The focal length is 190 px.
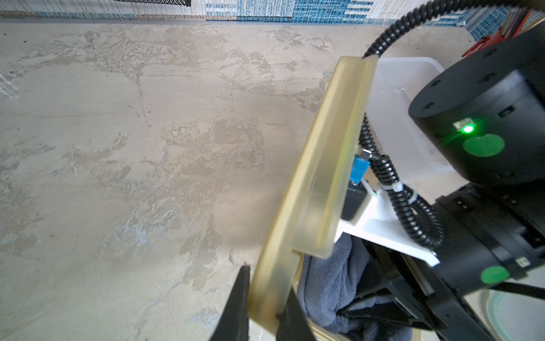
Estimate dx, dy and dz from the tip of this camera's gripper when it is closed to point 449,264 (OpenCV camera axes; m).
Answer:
(0.131, 0.015, 0.038)

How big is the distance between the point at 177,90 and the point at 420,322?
1.247ft

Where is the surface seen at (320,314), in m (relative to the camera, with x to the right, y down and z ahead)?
(0.054, 0.133, 0.181)

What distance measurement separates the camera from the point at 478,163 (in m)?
0.124

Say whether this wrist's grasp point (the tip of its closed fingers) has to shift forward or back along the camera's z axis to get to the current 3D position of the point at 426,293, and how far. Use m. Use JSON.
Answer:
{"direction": "forward", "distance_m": 0.038}

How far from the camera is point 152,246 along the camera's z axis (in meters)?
0.214

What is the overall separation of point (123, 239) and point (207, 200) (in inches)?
3.78

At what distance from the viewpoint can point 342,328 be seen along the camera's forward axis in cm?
18.8

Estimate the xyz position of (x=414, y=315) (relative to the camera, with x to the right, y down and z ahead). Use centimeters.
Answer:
(11.8, 11.0, 14.9)

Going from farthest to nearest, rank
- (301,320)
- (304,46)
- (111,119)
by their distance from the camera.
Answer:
1. (304,46)
2. (111,119)
3. (301,320)

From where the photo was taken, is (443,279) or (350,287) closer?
(443,279)

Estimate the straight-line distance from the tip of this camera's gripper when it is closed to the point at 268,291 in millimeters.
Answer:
20

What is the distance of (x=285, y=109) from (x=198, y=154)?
0.158 m

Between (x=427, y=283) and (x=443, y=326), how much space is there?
3.3 centimetres

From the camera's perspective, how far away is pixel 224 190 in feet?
0.826

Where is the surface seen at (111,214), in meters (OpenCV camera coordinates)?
(-0.174, 0.054, 0.220)

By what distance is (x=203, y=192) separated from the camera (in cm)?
24.6

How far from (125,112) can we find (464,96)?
0.358 metres

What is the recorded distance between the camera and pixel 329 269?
0.178 meters

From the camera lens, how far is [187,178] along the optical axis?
0.251 meters

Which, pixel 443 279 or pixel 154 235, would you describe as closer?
pixel 443 279

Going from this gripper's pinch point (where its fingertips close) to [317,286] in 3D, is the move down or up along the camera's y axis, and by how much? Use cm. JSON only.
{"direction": "down", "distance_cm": 5.6}

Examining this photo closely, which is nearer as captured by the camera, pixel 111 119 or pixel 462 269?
pixel 462 269

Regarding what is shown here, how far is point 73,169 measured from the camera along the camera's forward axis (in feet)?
0.762

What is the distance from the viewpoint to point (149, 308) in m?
0.192

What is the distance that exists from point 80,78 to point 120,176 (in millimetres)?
169

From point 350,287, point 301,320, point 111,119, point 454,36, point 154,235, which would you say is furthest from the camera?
point 454,36
